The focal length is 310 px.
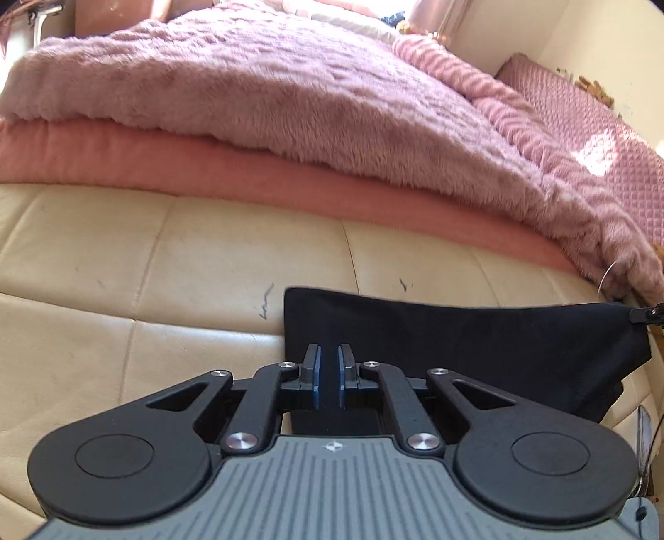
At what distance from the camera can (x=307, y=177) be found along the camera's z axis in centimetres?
37.1

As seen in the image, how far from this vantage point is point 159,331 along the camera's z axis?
205 millimetres

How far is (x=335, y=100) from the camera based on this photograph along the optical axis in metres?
0.336

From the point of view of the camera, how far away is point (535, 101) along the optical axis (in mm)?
1430

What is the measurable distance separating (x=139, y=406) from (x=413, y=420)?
2.77 inches

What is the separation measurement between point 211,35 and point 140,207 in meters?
0.676

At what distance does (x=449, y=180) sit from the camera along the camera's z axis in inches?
16.68

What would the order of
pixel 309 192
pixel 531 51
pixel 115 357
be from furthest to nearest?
pixel 531 51
pixel 309 192
pixel 115 357

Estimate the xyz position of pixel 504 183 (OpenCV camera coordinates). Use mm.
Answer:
(300, -161, 457)

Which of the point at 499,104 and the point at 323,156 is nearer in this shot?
the point at 323,156

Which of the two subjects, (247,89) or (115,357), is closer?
(115,357)

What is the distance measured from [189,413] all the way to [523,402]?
87mm

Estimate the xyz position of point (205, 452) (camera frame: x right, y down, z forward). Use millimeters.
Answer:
(-26, 37, 52)

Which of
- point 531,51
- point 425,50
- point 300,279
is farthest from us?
point 531,51

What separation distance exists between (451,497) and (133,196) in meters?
0.361

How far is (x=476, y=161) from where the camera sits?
42.9 centimetres

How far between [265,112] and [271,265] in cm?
19.5

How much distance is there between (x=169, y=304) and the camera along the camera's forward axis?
22.2 centimetres

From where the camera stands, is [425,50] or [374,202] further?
[425,50]

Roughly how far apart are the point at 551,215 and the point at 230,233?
1.940 feet

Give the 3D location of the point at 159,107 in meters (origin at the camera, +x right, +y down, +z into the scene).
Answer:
(-0.208, -0.204, 0.288)

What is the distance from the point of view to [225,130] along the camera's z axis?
0.327m

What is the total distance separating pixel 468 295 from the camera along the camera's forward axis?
1.131 ft
